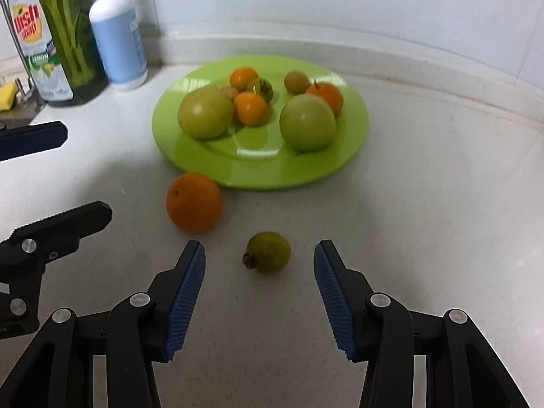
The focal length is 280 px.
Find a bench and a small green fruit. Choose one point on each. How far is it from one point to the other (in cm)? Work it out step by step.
Bench: pixel (435, 222), depth ≈ 20.2 cm
Small green fruit: pixel (268, 252), depth ≈ 16.8 cm
Difference across the image ≈ 14.7 cm
Depth difference = 20.2 - 16.8 = 3.4 cm
Total distance = √(difference across the image² + depth difference²) = √(14.7² + 3.4²) = 15.1 cm
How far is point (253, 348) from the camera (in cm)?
14.7
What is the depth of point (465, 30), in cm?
27.6
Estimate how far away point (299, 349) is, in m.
0.146
